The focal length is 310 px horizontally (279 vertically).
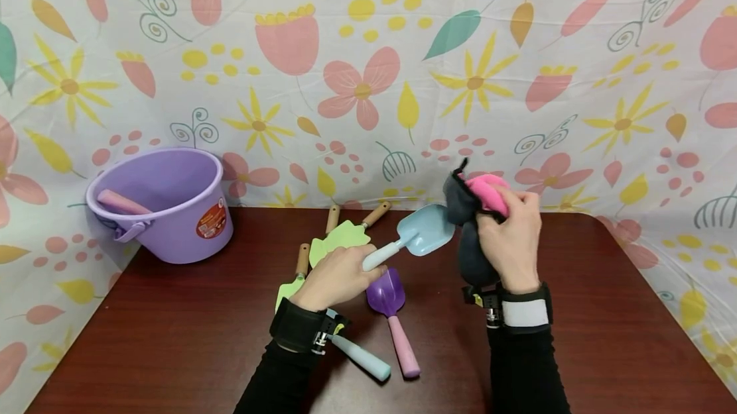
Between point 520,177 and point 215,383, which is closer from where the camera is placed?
point 215,383

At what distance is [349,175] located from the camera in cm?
65.2

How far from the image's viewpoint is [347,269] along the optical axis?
0.406 m

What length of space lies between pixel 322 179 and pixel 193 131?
0.258 meters

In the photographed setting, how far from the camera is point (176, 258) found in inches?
23.78

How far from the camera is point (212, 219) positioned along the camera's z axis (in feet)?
1.853

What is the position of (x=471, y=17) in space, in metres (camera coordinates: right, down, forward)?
(0.132, -0.270, 0.415)

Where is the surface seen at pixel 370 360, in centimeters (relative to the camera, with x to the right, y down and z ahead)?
(0.2, 24.9, 45.5)

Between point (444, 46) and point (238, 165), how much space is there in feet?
1.450

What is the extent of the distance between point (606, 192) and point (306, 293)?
65.8 centimetres

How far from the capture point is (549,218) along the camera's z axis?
29.81 inches

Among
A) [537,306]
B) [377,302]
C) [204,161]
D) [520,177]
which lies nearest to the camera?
[537,306]

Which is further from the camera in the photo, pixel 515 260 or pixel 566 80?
pixel 566 80

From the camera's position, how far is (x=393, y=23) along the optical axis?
1.427ft

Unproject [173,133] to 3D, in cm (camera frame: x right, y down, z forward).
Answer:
(-36.8, -15.3, 58.5)

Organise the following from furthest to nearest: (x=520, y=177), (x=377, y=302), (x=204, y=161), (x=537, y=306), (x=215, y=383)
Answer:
1. (x=204, y=161)
2. (x=520, y=177)
3. (x=377, y=302)
4. (x=215, y=383)
5. (x=537, y=306)

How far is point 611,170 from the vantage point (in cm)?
63.3

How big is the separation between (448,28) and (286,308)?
0.455 meters

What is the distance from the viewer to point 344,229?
0.673 metres

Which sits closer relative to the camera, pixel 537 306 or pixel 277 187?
pixel 537 306

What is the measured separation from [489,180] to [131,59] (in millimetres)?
570

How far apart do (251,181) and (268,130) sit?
0.534 feet

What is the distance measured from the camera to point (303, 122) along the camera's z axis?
0.547m
